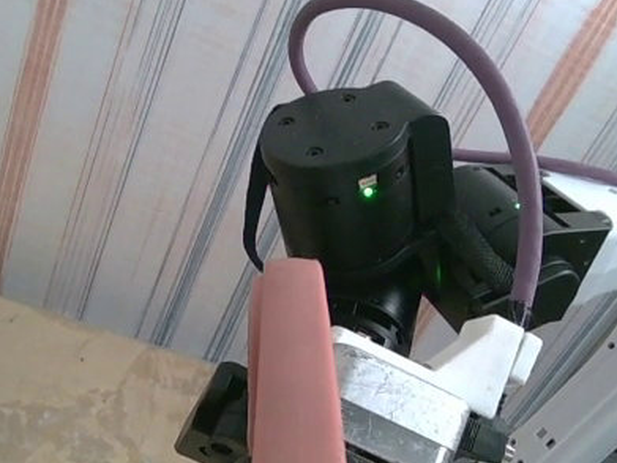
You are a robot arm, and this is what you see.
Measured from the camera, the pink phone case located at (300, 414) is 7.9 centimeters away.
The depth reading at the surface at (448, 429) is 15.7 centimeters.
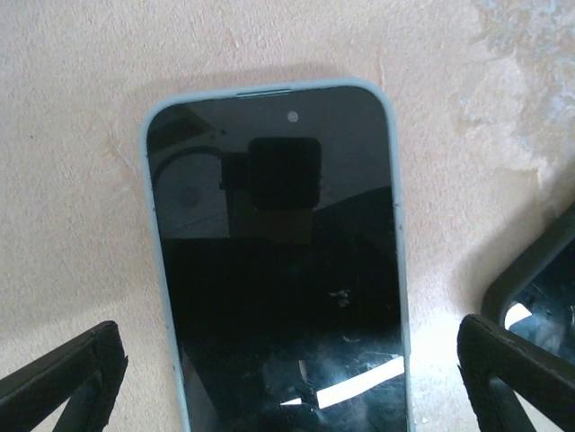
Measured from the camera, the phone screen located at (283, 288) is 11.3 centimeters away.
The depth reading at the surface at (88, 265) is 11.3 centimeters.
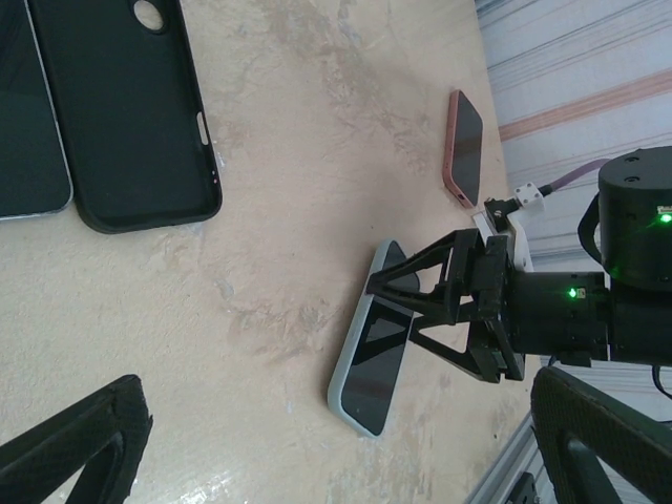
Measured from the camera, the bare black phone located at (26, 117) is 17.0 centimeters away.
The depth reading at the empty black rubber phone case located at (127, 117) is 20.6 centimeters.
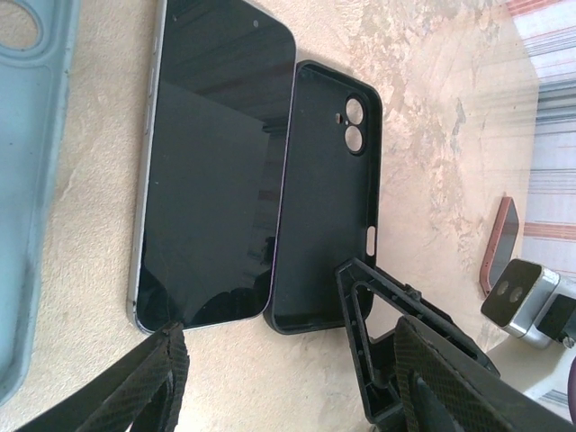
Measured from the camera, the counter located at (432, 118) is 32.7 centimeters away.
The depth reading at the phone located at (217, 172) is 15.4 centimeters.
